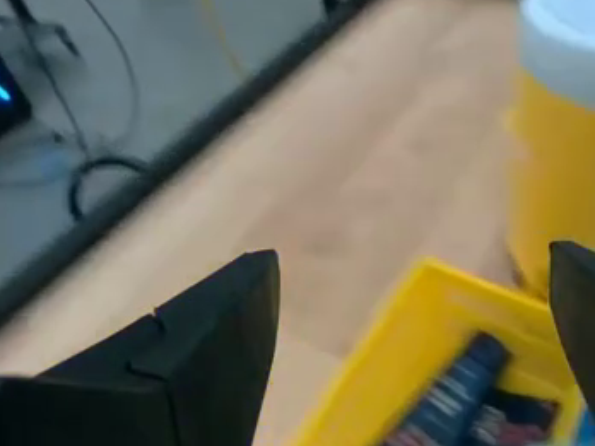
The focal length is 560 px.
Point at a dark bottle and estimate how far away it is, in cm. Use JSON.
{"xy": [426, 440], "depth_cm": 30.2}
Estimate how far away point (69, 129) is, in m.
2.241
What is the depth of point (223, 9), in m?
2.901
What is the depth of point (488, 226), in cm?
43.4
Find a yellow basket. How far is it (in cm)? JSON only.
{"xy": [445, 305], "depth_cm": 34.9}
